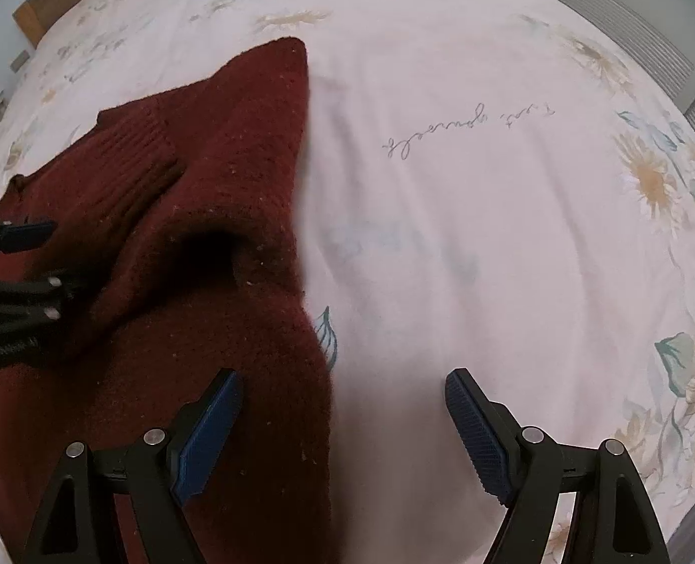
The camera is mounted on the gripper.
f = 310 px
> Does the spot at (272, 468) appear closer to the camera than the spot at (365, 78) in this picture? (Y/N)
Y.
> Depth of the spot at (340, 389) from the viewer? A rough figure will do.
12cm.
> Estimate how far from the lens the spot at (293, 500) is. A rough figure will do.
10cm.
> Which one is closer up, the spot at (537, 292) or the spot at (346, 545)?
The spot at (346, 545).
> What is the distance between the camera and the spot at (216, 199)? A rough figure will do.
11cm.
